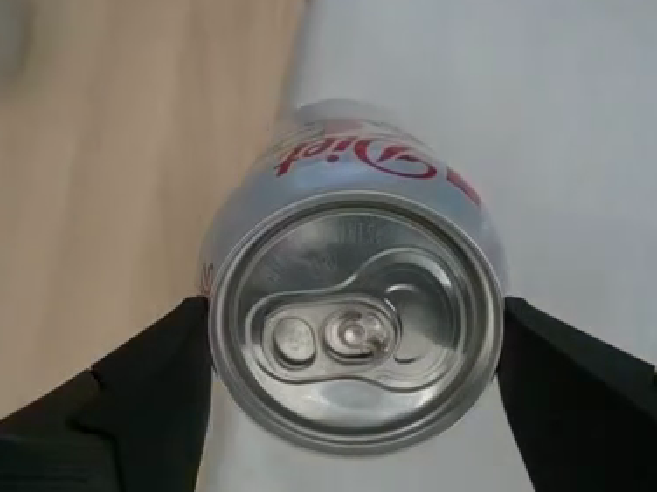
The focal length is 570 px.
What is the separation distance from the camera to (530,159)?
11.32 inches

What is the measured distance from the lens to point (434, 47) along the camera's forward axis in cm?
27.9

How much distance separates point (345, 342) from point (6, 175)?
0.187 m

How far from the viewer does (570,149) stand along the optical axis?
0.948 feet

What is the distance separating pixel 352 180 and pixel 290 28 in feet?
0.513

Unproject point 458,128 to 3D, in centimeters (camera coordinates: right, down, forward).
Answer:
(6.4, -5.9, 28.3)

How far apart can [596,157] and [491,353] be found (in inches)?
8.92

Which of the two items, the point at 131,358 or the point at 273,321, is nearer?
the point at 131,358

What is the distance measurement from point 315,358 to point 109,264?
0.501 feet

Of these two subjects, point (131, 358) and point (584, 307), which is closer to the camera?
point (131, 358)

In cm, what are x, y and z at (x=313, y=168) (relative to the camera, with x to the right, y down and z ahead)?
(-0.3, -1.4, 9.8)

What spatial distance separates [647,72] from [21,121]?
0.295 m

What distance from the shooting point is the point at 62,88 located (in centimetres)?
22.2

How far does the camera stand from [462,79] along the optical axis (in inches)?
11.07

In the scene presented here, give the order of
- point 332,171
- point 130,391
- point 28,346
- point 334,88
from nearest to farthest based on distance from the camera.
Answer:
point 130,391 → point 332,171 → point 28,346 → point 334,88

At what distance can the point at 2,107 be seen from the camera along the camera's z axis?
0.220 meters

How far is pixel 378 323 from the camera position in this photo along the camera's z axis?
10.0 cm

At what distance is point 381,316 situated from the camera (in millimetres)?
99

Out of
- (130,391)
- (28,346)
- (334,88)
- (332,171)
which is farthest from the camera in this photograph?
(334,88)

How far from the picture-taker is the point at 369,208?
3.75 inches

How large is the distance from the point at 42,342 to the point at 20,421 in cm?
18.2

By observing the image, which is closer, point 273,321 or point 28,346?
point 273,321

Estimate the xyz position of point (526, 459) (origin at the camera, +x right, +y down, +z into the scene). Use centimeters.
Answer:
(3.2, 3.5, 9.5)
